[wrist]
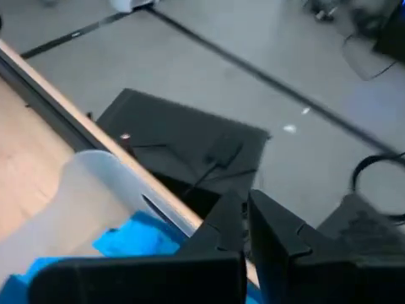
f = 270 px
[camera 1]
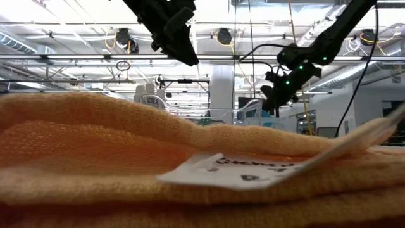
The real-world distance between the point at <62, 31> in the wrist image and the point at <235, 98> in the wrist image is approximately 1.26 m.
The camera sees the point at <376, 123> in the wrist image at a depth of 1.40 m.
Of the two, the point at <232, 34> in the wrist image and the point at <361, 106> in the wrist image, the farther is the point at <232, 34> in the wrist image.
